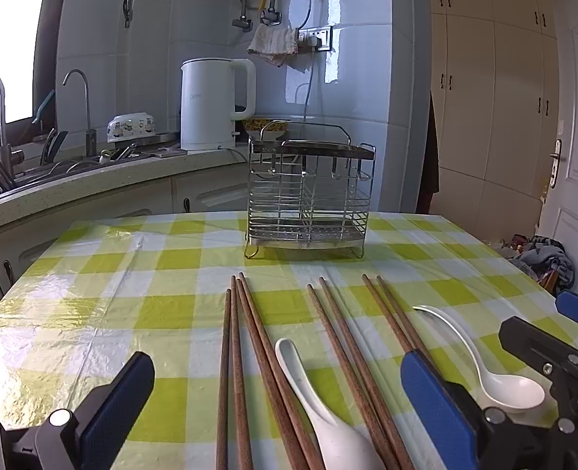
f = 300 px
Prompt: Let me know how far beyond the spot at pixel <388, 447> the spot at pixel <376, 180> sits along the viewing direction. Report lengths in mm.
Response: 614 mm

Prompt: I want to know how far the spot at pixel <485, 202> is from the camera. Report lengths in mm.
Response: 1632 mm

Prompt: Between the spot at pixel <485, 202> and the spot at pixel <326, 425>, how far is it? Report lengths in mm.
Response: 1973 mm

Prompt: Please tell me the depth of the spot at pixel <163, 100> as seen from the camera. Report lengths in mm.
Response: 869 mm

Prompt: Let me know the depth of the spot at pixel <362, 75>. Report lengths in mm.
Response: 693 mm

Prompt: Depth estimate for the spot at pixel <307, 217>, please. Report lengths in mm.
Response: 372 mm

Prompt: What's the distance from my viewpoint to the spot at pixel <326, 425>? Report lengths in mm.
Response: 157 mm

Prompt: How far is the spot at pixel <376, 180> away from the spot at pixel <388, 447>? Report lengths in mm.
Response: 694 mm

